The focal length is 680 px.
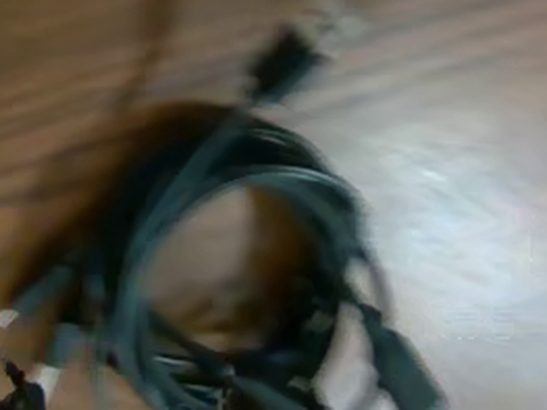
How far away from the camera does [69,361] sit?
0.21 meters

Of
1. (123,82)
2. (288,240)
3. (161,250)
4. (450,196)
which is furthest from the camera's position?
(450,196)

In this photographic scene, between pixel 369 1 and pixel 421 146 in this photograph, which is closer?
pixel 369 1

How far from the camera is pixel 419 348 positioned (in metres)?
0.28

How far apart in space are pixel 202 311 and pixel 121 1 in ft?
0.34

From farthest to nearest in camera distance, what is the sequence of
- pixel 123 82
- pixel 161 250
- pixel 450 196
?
pixel 450 196 > pixel 161 250 > pixel 123 82

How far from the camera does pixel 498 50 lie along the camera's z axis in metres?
0.25

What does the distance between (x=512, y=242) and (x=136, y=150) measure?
0.16 metres

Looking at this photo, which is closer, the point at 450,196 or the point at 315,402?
the point at 315,402

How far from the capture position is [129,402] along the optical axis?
8.87 inches

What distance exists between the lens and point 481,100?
0.25 metres

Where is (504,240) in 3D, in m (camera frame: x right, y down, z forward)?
(0.086, 0.013, 0.280)

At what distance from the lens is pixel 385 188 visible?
0.25 m

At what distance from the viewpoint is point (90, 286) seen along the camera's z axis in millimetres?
199

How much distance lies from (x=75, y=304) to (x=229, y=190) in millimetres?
60

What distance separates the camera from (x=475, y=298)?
0.927ft

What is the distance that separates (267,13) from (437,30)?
6.3 centimetres

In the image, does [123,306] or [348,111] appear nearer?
[123,306]

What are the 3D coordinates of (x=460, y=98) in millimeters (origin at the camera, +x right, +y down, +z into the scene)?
(63, -37, 249)

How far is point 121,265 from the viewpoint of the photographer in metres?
0.20

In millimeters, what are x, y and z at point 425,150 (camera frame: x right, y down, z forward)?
(51, -19, 249)

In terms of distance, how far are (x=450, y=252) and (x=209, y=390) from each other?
0.351 feet

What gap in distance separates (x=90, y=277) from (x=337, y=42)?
0.350 ft
